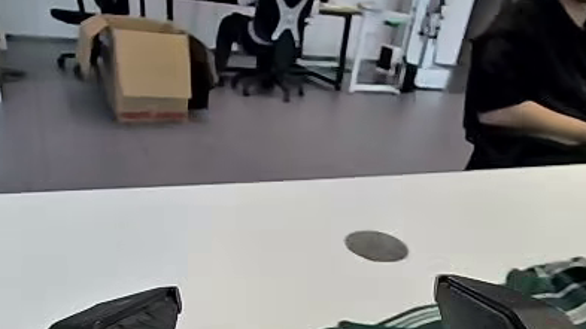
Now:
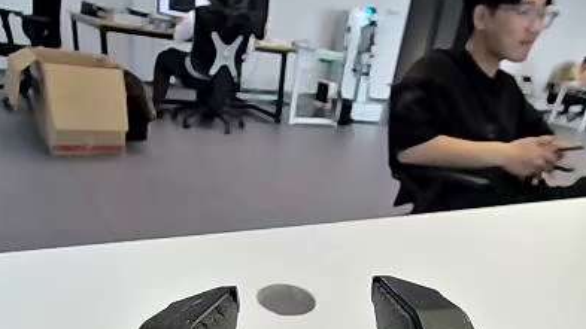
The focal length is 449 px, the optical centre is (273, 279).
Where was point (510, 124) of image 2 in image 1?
out of view
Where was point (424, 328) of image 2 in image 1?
on the gripper
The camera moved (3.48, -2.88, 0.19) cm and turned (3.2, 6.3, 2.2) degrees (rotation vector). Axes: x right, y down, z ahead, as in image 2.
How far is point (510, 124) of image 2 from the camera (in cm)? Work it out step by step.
Same point in image 1: out of view, so can't triangulate
Estimated depth: about 115.0 cm
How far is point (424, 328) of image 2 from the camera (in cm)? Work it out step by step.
Same point in image 1: it moves with the camera, so can't triangulate
Estimated depth: about 7.2 cm
